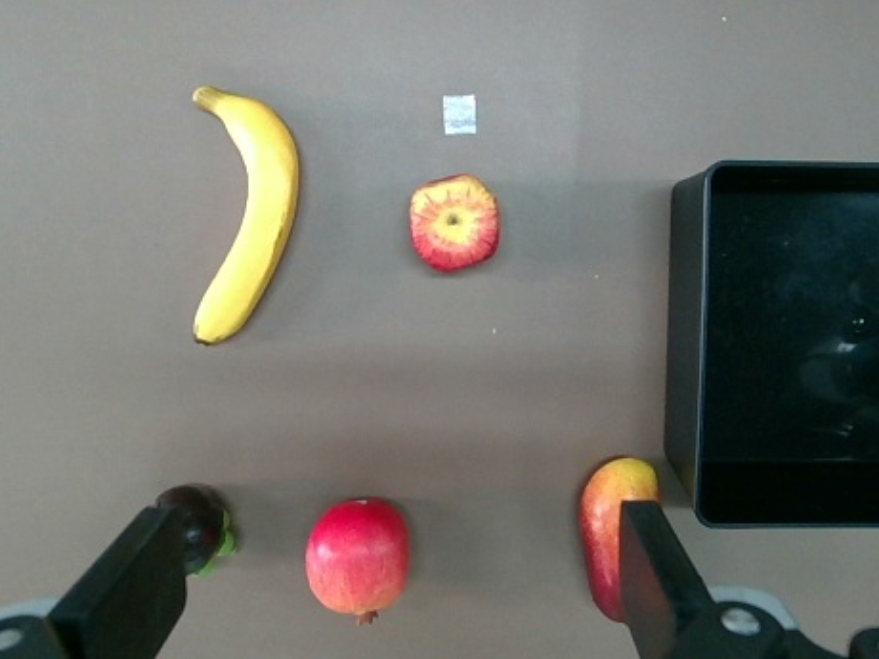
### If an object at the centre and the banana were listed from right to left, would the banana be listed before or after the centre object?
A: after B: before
A

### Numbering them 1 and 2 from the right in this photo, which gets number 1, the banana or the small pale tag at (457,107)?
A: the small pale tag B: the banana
A

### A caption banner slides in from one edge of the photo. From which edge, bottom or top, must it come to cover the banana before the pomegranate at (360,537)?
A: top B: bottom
A

